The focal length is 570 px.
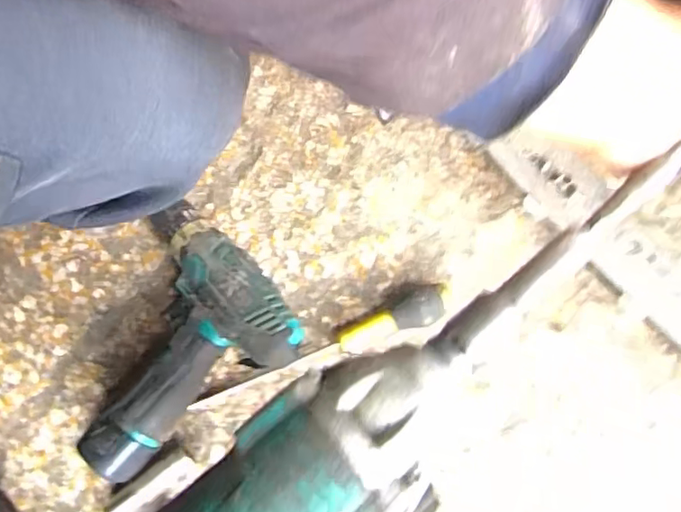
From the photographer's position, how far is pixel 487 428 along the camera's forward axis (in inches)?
18.94

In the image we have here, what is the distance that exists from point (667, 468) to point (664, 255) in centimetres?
19.0

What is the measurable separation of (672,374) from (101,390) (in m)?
0.504

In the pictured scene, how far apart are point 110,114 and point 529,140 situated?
44.3 centimetres

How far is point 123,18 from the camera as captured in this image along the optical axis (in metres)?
0.213

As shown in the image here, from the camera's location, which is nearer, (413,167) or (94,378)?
(94,378)

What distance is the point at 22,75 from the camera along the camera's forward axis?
21.0cm

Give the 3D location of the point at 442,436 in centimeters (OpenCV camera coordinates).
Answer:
(8.7, 15.4, 48.4)

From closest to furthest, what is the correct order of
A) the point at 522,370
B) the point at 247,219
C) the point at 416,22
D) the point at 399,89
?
the point at 416,22
the point at 399,89
the point at 522,370
the point at 247,219

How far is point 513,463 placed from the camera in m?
0.471

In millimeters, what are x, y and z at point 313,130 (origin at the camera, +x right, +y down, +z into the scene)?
(-27, -128, 576)

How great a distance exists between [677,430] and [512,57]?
432 millimetres

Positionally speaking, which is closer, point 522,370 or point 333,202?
point 522,370

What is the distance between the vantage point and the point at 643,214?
0.553 metres

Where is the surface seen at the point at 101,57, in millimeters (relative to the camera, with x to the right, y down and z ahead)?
(-90, -74, 212)

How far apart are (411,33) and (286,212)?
36.9 centimetres

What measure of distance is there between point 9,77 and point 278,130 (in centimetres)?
37.5

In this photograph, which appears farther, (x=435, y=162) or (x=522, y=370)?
(x=435, y=162)

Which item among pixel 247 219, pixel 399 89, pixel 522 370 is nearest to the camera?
pixel 399 89

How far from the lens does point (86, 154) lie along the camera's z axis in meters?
0.227

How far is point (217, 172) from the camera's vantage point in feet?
1.847

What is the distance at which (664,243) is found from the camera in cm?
53.7

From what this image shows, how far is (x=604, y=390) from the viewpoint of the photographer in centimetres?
49.3
